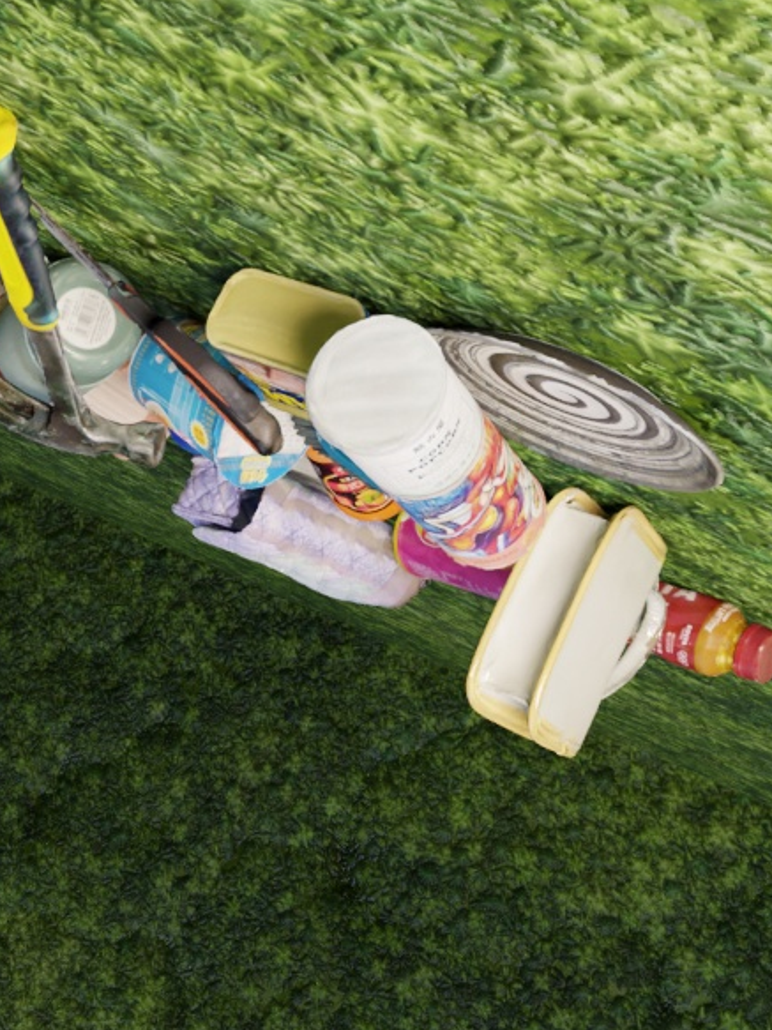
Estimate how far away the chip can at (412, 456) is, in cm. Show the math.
Edges: (338, 330), (509, 566)
True size parallel to the image plane: about 15.5 cm
Size in the image = sqrt((509 - 338)^2 + (566 - 330)^2) = 291 px
Focal length: about 1620 px
Depth = focal length * true size / size in the image = 1620 * 15.5 / 291 = 86.3 cm
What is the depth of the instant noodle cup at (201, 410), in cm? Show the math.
Edges: (139, 344), (287, 475)
True size parallel to the image plane: about 13.2 cm
Size in the image = sqrt((287 - 139)^2 + (475 - 344)^2) = 198 px
Depth = focal length * true size / size in the image = 1620 * 13.2 / 198 = 108.0 cm
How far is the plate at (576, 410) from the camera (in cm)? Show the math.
Edges: (444, 355), (723, 468)
True size parallel to the image plane: about 15.5 cm
Size in the image = sqrt((723 - 444)^2 + (468 - 355)^2) = 301 px
Depth = focal length * true size / size in the image = 1620 * 15.5 / 301 = 83.4 cm
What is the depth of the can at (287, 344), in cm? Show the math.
Edges: (205, 336), (365, 310)
True size parallel to the image plane: about 9.2 cm
Size in the image = sqrt((365 - 205)^2 + (336 - 310)^2) = 162 px
Depth = focal length * true size / size in the image = 1620 * 9.2 / 162 = 92.0 cm
